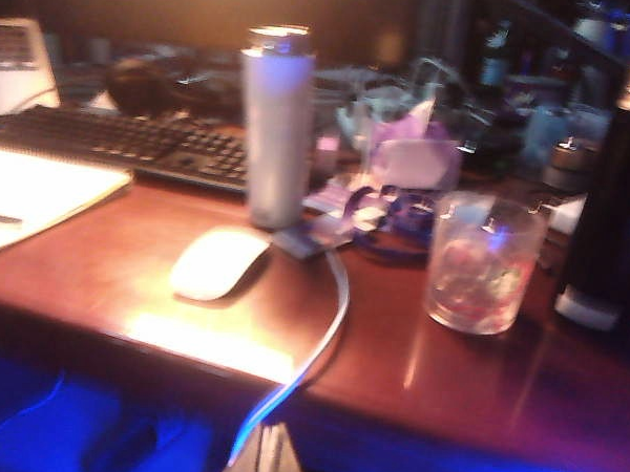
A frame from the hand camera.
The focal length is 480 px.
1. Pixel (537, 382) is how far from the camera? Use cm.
It's roughly 32.9 cm from the lens.
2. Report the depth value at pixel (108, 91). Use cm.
Depth: 74.6 cm.
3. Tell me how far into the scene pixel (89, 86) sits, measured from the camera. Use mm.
954 mm or so.
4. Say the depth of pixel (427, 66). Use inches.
Looks like 42.6 in.
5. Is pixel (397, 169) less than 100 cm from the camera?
Yes
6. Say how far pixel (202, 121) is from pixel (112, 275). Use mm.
The distance is about 458 mm.
